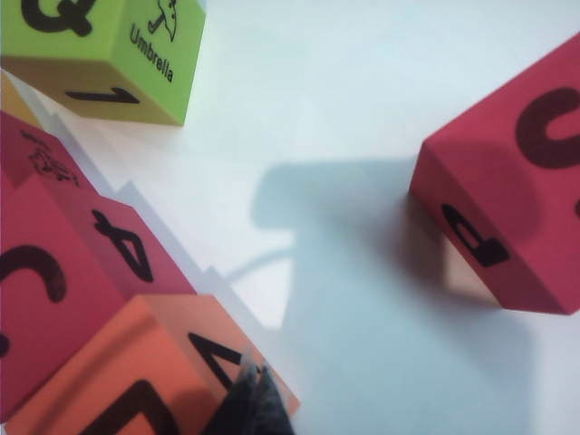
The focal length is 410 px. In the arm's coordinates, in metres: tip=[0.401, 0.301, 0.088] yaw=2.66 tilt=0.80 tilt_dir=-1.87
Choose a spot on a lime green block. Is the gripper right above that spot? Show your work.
Lime green block: pixel (113, 59)
Where the gripper would land: (298, 356)
Gap right in the image ≈ -0.049 m
Gap up in the image ≈ 0.089 m
Image right, in the arm's axes = (cos(yaw), sin(yaw)) = (cos(2.66), sin(2.66)) = (-0.886, 0.463)
Image up, in the arm's axes = (-sin(yaw), cos(yaw)) = (-0.463, -0.886)
Move = gap right × image right + gap up × image up = -0.049 × (-0.886, 0.463) + 0.089 × (-0.463, -0.886) = (0.002, -0.102) m
New position = tip + move = (0.401, 0.301) + (0.002, -0.102) = (0.403, 0.199) m
Distance to move = √(0.002² + (-0.102)²) = 0.102 m
Lined up (within 0.02 m)? 0.102 ≥ 0.02, so no
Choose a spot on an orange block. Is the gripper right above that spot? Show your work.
Orange block: pixel (156, 371)
Where the gripper would land: (298, 356)
Gap right in the image ≈ -0.026 m
Gap up in the image ≈ 0.000 m
Image right, in the arm's axes = (cos(yaw), sin(yaw)) = (cos(2.66), sin(2.66)) = (-0.886, 0.463)
Image up, in the arm's axes = (-sin(yaw), cos(yaw)) = (-0.463, -0.886)
Move = gap right × image right + gap up × image up = -0.026 × (-0.886, 0.463) + 0.000 × (-0.463, -0.886) = (0.023, -0.012) m
New position = tip + move = (0.401, 0.301) + (0.023, -0.012) = (0.424, 0.289) m
Distance to move = √(0.023² + (-0.012)²) = 0.026 m
Lined up (within 0.02 m)? 0.026 ≥ 0.02, so no
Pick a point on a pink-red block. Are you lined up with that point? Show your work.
Pink-red block: pixel (496, 177)
Where the gripper would land: (298, 356)
Gap right in the image ≈ 0.055 m
Gap up in the image ≈ 0.046 m
Image right, in the arm's axes = (cos(yaw), sin(yaw)) = (cos(2.66), sin(2.66)) = (-0.886, 0.463)
Image up, in the arm's axes = (-sin(yaw), cos(yaw)) = (-0.463, -0.886)
Move = gap right × image right + gap up × image up = 0.055 × (-0.886, 0.463) + 0.046 × (-0.463, -0.886) = (-0.070, -0.015) m
New position = tip + move = (0.401, 0.301) + (-0.070, -0.015) = (0.331, 0.286) m
Distance to move = √((-0.070)² + (-0.015)²) = 0.072 m
Lined up (within 0.02 m)? 0.072 ≥ 0.02, so no
